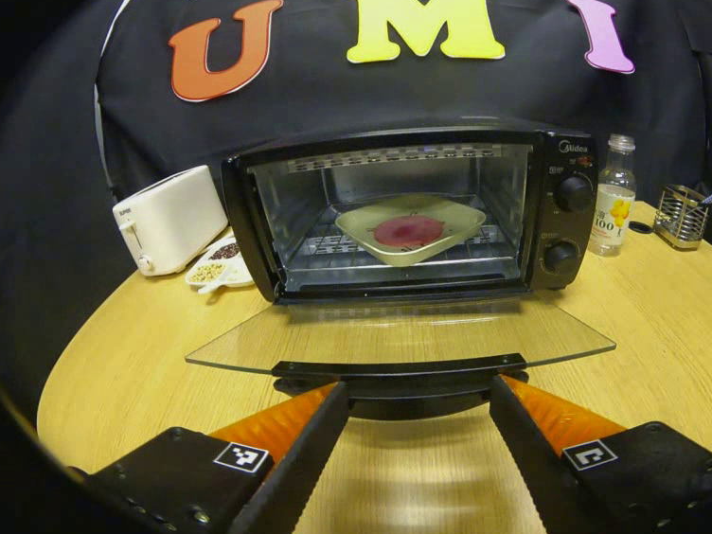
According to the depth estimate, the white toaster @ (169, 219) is 43.0 cm from the camera.
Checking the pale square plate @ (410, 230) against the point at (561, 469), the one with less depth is the point at (561, 469).
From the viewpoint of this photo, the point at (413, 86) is 48.6 cm away.
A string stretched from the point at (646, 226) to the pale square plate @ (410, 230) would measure 41.8 cm.
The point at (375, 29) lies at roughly 42.7 cm from the camera.
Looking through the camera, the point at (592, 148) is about 16.7 cm away.
